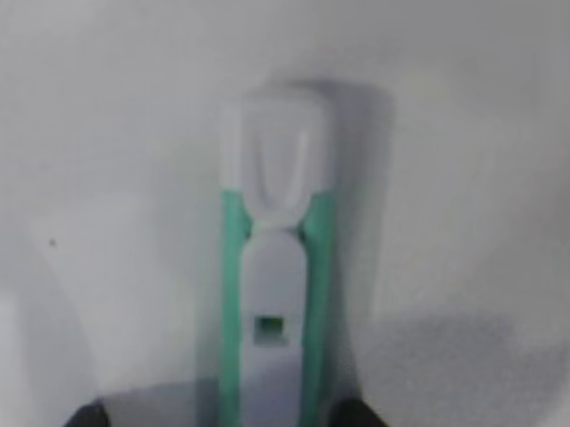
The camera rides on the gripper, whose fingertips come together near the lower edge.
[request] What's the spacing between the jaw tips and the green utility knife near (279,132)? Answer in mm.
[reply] Around 54 millimeters, I'd say.
